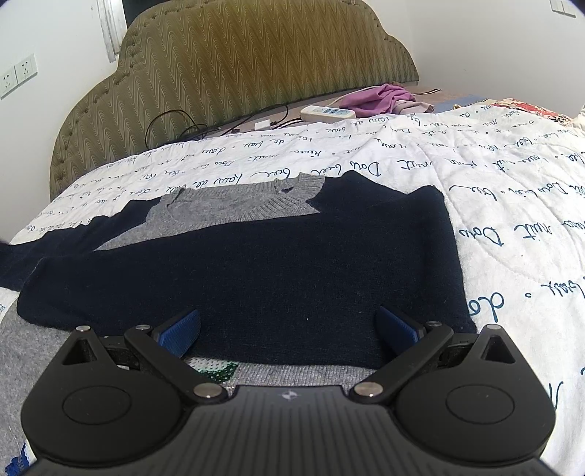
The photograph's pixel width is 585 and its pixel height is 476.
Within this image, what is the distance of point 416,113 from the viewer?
414 mm

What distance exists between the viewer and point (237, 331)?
136 millimetres

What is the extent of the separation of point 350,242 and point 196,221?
0.143 metres

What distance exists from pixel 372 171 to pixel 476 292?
169mm

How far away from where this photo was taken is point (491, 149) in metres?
0.263

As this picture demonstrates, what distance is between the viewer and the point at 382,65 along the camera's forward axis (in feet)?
4.717

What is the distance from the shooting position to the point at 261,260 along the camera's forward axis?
0.554 feet

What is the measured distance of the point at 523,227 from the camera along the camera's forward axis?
15.1 centimetres

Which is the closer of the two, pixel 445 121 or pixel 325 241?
pixel 325 241

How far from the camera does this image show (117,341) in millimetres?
77

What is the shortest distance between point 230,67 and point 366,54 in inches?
37.07

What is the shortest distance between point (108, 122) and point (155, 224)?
0.723m

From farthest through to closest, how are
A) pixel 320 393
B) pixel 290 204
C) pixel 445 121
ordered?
pixel 445 121 > pixel 290 204 > pixel 320 393

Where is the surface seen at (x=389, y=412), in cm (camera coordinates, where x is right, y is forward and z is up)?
(2.1, 4.9, -3.6)

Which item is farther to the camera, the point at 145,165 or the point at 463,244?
the point at 145,165

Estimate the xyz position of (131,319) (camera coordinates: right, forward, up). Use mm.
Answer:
(-92, 134, -40)

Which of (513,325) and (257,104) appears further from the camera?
(257,104)

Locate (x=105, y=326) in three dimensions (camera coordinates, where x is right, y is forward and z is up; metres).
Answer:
(-0.110, 0.129, -0.046)

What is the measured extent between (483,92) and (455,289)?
1.826 m

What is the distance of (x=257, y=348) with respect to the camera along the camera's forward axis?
0.128 metres

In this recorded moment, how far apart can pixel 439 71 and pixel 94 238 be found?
197.4 cm

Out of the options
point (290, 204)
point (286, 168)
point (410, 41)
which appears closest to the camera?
point (290, 204)

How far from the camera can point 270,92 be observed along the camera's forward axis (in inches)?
41.43
